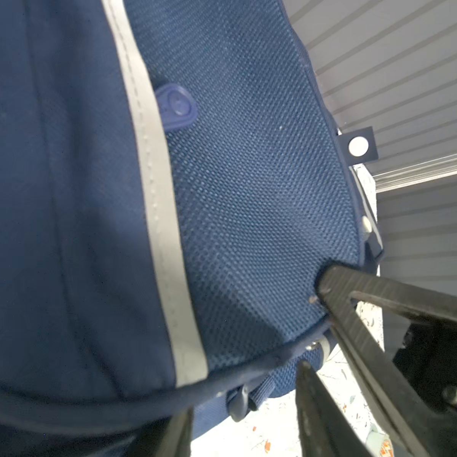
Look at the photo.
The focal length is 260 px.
<question>what correction lines the end effector up with the bag at pixel 36,197? horizontal and vertical</question>
<answer>Left 1.9 inches / up 2.6 inches.</answer>
